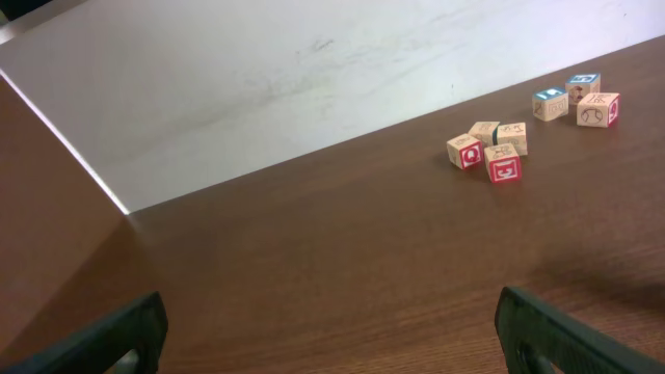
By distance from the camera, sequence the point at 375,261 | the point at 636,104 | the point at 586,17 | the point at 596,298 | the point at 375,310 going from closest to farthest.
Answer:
1. the point at 596,298
2. the point at 375,310
3. the point at 375,261
4. the point at 636,104
5. the point at 586,17

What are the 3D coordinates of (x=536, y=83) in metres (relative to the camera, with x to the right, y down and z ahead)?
(0.331, -0.170, 0.545)

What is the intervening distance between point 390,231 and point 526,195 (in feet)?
0.47

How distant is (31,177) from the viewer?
580 mm

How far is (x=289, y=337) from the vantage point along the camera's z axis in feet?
1.00

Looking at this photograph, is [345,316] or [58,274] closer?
[345,316]

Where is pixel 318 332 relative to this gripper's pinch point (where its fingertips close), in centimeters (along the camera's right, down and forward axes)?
(-1.2, 9.5, 20.2)

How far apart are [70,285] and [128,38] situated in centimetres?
41.6

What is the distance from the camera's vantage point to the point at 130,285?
0.48m

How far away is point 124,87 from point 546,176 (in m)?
0.66

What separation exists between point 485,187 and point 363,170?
0.19m

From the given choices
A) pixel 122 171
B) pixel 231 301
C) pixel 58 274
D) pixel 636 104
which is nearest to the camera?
pixel 231 301

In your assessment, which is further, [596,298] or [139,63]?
[139,63]

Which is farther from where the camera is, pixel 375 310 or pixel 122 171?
pixel 122 171

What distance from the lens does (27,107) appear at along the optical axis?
2.004 ft

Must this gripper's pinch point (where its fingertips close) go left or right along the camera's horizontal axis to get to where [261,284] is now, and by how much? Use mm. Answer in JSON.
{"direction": "left", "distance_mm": 80}

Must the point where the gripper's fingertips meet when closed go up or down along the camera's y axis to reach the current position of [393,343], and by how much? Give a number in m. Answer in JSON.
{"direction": "down", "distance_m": 0.089}

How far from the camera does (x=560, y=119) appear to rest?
0.43 m

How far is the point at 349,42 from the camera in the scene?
54.1 cm

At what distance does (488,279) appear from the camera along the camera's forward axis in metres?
0.28

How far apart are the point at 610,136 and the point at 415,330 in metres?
0.32

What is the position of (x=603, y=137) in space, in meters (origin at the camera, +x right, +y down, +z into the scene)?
(0.305, -0.057, 0.378)

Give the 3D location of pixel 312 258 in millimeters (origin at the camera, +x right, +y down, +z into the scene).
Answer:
(-24, 80, 385)

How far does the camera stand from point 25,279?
0.52m

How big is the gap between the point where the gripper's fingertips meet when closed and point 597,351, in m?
0.06

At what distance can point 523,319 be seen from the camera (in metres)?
0.08

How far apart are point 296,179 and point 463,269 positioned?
33.7cm
